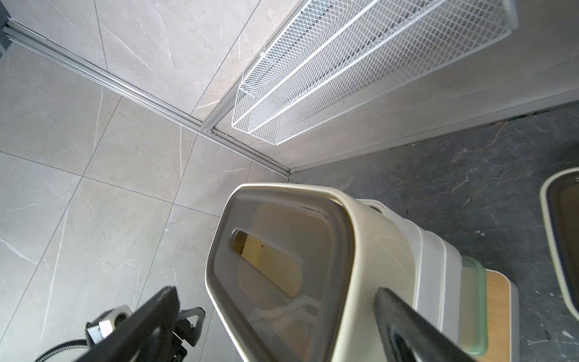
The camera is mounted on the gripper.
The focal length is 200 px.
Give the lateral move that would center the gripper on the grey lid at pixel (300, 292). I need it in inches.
right 0.5 inches
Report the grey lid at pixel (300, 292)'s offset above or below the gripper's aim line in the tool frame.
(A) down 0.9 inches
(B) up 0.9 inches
A
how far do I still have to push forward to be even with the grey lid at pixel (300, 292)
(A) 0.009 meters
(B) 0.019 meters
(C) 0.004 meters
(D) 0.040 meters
B
